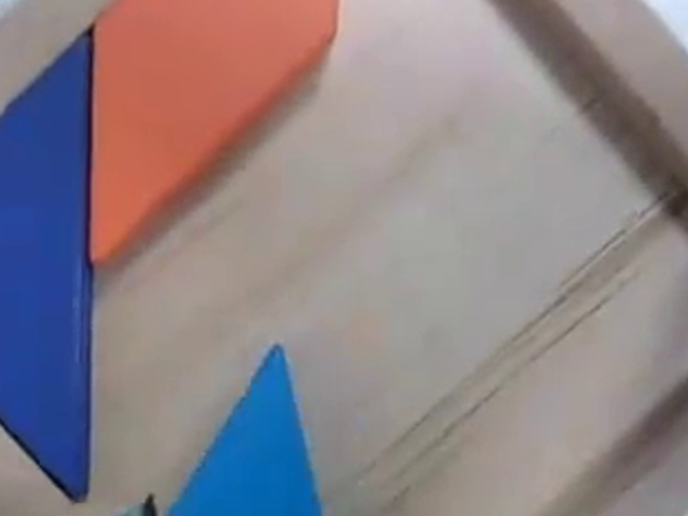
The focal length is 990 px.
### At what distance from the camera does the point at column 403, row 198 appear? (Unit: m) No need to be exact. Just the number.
0.16

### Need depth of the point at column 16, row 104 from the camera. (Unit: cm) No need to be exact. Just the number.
14

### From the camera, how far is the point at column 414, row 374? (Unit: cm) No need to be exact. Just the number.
16

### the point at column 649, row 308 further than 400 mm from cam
nope

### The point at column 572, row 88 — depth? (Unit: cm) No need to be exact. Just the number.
16

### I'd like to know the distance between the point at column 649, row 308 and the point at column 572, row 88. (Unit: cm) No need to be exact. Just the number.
4

